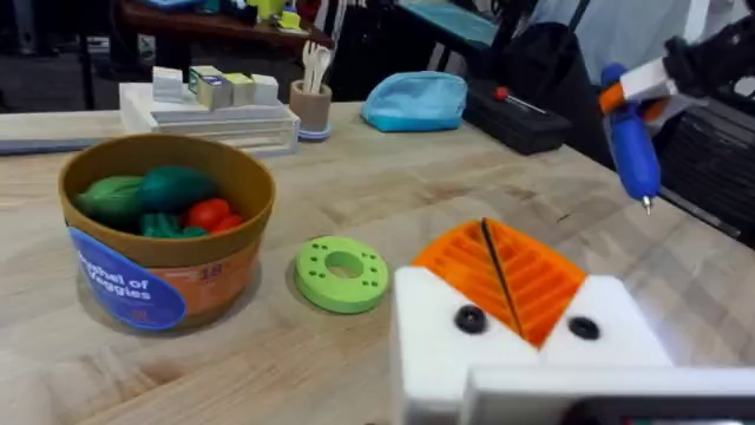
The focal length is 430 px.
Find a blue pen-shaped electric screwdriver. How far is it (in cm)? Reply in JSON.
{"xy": [632, 151], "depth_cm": 52.4}
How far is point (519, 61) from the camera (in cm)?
165.8
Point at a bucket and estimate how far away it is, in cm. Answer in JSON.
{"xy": [177, 291], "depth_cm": 28.3}
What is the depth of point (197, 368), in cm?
29.9
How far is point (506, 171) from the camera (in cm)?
74.6
